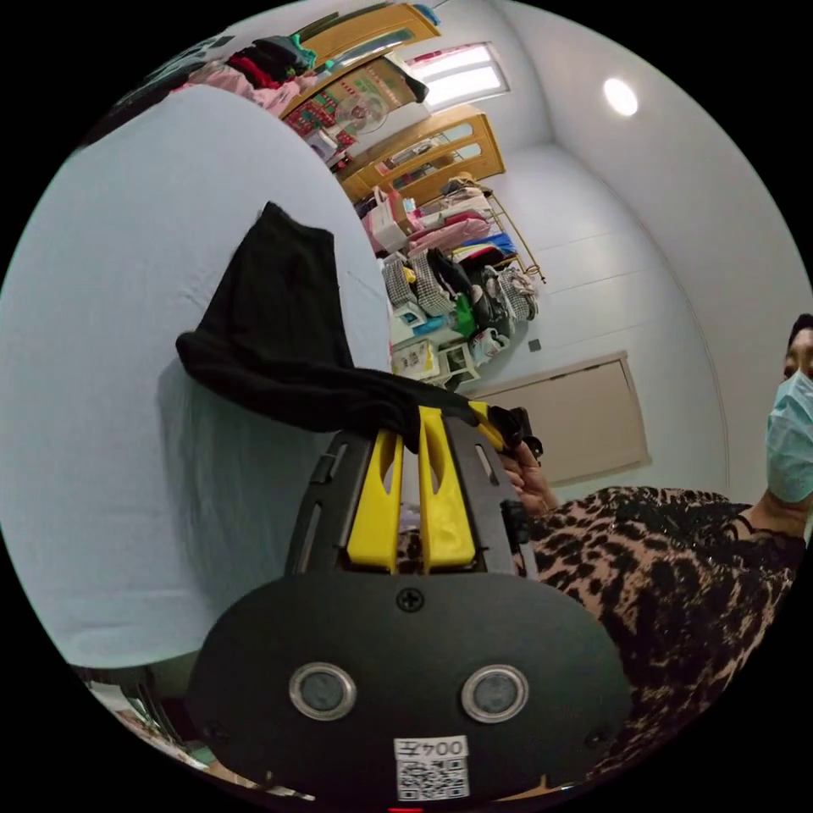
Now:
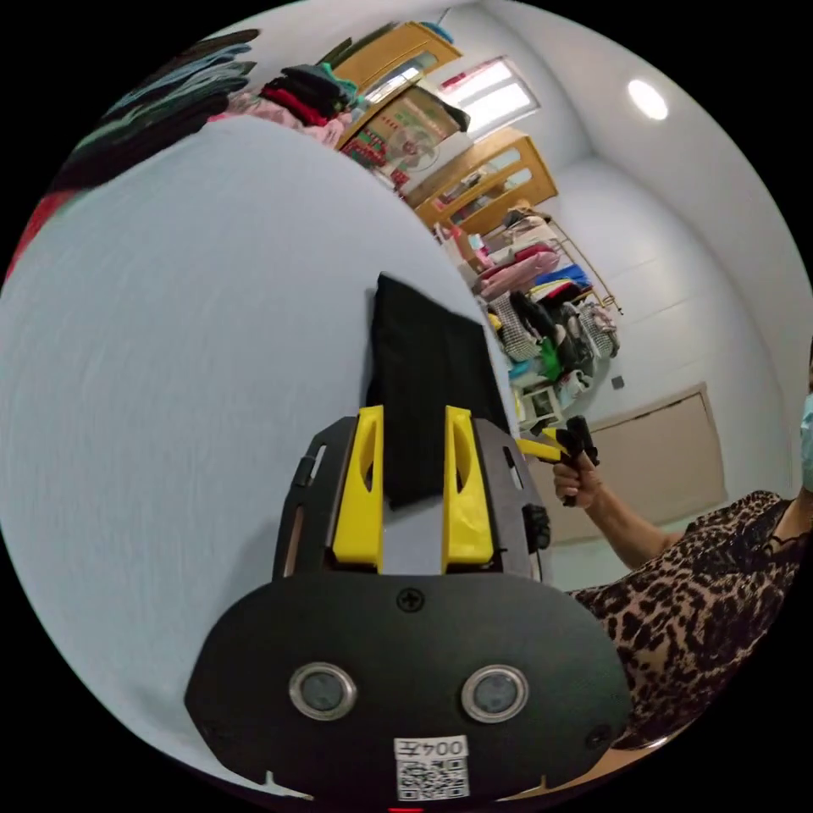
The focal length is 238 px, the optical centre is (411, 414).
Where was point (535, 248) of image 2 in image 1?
[465, 214]
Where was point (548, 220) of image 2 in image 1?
[488, 194]
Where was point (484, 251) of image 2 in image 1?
[416, 214]
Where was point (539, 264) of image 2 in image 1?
[467, 230]
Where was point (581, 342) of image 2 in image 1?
[497, 302]
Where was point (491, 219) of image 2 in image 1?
[432, 188]
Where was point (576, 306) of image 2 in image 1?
[497, 271]
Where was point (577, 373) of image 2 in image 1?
[491, 331]
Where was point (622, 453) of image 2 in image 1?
[536, 412]
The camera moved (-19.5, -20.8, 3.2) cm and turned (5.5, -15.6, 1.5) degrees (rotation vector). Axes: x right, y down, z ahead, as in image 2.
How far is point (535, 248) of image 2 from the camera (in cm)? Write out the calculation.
Match in image 1: (465, 214)
Lens distortion: too large to triangulate
Depth by eye ≈ 169.5 cm
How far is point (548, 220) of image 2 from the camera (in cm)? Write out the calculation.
Match in image 1: (488, 194)
Lens distortion: too large to triangulate
Depth by eye ≈ 198.6 cm
